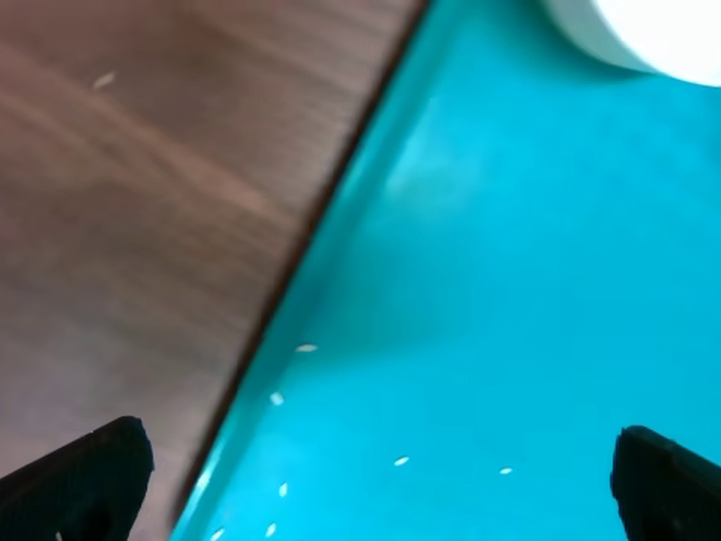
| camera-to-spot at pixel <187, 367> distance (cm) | 20.2 |
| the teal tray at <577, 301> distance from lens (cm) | 22.0 |
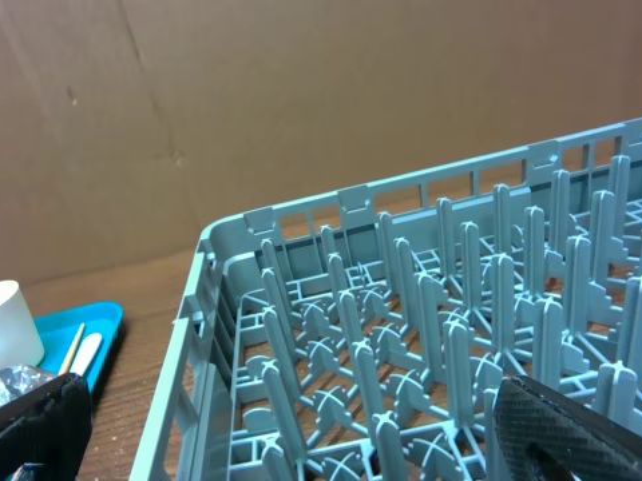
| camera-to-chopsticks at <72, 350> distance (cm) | 42.8 |
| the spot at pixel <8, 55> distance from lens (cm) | 50.1 |
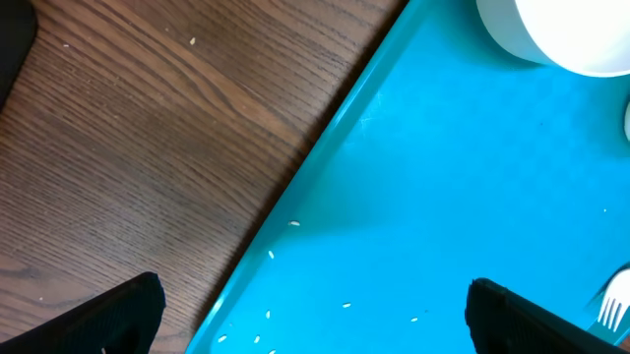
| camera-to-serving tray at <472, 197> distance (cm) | 21.7 |
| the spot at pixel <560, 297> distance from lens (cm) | 25.3 |
